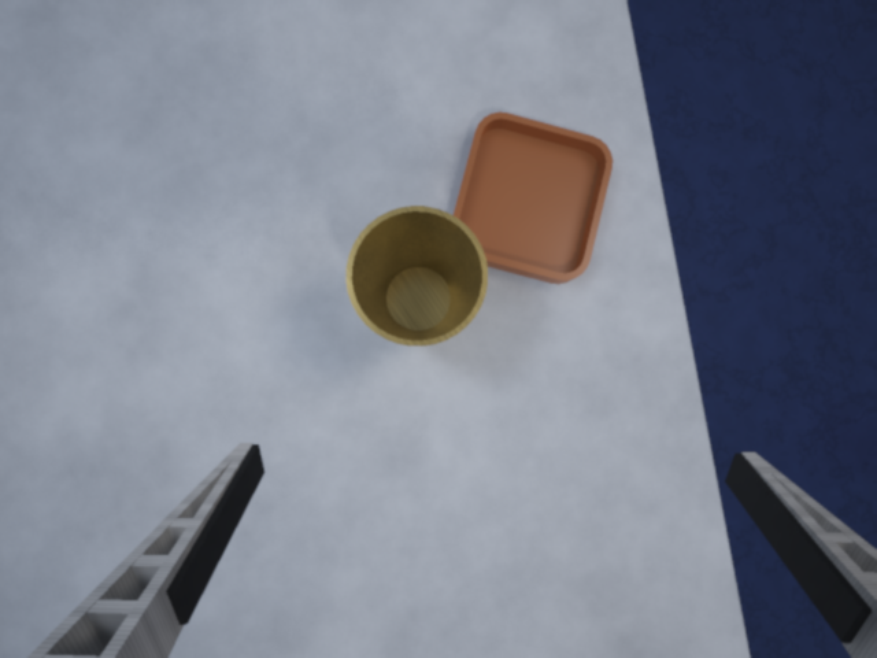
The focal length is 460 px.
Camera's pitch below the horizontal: 86 degrees
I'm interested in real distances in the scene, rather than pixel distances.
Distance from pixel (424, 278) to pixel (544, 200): 10.5 cm
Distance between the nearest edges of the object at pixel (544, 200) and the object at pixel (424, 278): 1.5 cm
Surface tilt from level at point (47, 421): 0 degrees
